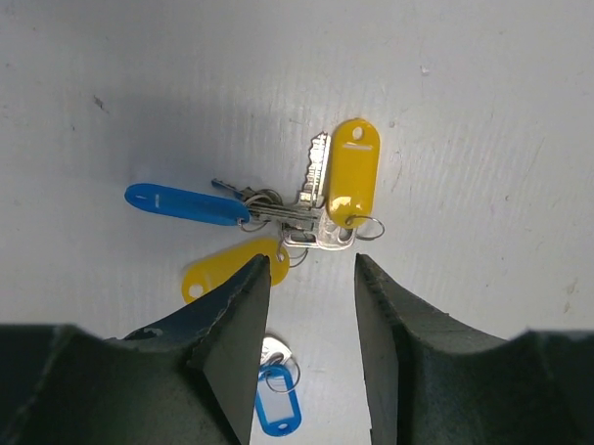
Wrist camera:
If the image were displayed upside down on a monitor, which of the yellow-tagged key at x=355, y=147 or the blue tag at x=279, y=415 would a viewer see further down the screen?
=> The yellow-tagged key.
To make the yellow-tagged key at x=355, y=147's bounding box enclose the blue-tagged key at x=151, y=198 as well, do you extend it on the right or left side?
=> Left.
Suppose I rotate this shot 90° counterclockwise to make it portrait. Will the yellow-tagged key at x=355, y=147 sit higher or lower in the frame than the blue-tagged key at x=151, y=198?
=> Higher.
